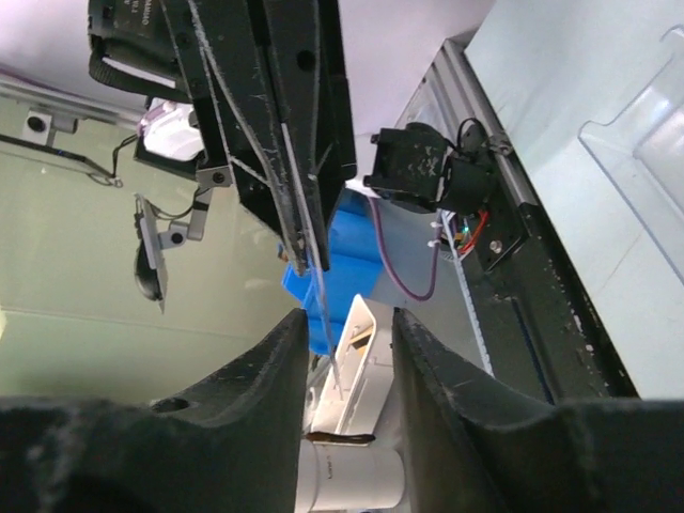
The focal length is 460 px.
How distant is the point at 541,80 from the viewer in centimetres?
50.5

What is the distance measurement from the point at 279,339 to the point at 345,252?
0.648 m

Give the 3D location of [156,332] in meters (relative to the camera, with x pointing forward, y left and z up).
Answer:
(1.621, 0.650, -0.268)

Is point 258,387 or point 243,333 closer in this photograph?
point 258,387

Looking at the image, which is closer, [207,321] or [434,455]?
[434,455]

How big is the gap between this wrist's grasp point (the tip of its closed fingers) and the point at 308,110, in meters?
0.079

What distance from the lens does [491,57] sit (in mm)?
607

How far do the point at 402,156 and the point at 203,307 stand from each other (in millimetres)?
1264

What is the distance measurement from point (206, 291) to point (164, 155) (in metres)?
1.111

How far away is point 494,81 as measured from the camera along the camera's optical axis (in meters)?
0.589

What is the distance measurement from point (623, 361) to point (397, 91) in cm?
59.4

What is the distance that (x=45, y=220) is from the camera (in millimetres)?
1301

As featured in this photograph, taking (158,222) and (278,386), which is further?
(158,222)

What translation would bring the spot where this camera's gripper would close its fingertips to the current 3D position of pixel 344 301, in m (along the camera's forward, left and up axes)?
(0.637, -0.002, -0.060)

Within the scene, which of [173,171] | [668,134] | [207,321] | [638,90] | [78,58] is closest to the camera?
[668,134]

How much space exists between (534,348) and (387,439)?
0.311m

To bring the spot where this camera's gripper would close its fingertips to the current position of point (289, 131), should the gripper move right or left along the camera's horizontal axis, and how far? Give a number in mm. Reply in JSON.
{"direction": "left", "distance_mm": 23}

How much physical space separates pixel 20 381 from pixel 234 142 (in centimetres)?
188.2

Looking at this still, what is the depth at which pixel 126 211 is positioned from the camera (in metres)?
1.330

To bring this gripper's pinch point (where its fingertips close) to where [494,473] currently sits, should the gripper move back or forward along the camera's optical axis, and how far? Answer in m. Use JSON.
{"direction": "back", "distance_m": 0.102}

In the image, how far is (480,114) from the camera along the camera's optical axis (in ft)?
1.952

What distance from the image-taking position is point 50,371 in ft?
5.401

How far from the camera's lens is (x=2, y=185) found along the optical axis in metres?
1.221

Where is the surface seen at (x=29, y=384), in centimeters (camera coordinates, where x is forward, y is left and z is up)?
(166.9, 113.0, -46.2)

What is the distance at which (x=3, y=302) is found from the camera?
1435 mm

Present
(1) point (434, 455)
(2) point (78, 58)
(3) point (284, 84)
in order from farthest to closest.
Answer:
(2) point (78, 58) > (3) point (284, 84) > (1) point (434, 455)

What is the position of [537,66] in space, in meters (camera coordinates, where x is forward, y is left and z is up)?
(0.514, -0.221, 0.215)
